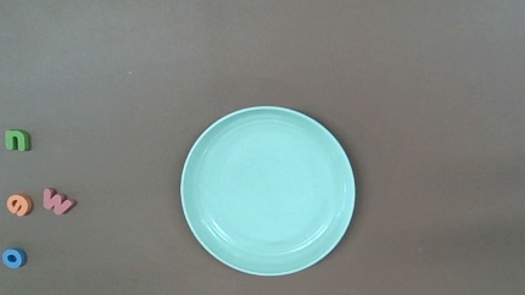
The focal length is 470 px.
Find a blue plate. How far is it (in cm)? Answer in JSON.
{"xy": [267, 176], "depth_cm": 55.4}
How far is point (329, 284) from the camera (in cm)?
58.4
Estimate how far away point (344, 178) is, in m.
0.538
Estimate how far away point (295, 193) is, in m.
0.557
